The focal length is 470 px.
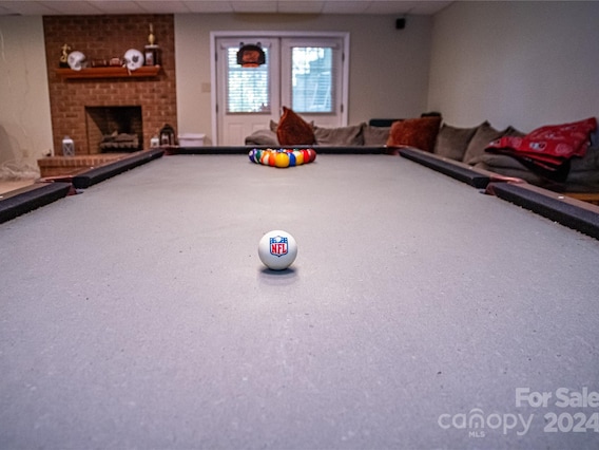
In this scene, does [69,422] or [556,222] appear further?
[556,222]

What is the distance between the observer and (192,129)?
6866 millimetres

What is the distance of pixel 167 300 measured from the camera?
0.82m

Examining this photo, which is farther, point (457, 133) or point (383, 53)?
point (383, 53)

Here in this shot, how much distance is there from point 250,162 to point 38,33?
17.8ft

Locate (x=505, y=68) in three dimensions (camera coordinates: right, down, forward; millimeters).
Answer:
(2064, -1570, 4765)

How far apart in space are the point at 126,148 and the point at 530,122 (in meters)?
5.51

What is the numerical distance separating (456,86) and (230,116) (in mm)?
3134

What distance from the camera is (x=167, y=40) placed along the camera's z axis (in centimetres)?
663

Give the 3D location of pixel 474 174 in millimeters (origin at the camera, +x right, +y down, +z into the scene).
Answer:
(765, -220, 2082)

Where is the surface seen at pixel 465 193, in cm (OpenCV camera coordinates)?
(67, -13, 193)

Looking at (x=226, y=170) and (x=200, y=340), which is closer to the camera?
(x=200, y=340)

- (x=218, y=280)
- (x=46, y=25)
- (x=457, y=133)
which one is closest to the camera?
(x=218, y=280)

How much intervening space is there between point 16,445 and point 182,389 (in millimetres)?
174

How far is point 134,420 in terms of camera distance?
502 mm

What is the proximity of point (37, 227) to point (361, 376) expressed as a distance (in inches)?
43.5

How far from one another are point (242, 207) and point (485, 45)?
463 centimetres

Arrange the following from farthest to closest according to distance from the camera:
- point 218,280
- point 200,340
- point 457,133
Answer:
point 457,133 > point 218,280 > point 200,340

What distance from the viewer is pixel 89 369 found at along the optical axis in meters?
0.60

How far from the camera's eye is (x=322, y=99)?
6.92 m

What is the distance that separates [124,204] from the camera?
1.66 metres

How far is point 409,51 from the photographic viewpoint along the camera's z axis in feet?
22.5

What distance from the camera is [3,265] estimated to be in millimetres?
991
